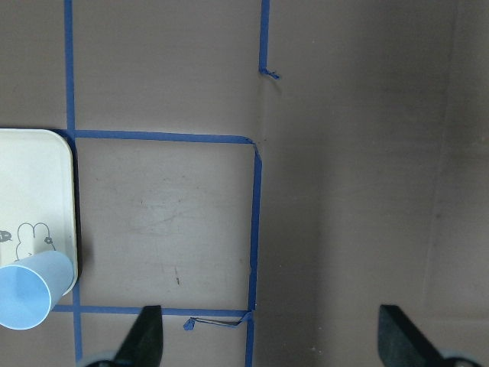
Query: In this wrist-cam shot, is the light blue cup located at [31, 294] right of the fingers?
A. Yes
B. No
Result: B
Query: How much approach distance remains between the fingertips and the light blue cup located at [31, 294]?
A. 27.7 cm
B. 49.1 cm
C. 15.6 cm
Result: A
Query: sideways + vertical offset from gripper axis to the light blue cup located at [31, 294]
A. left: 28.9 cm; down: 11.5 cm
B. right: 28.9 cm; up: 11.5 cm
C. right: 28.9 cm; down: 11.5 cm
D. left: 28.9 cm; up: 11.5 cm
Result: A
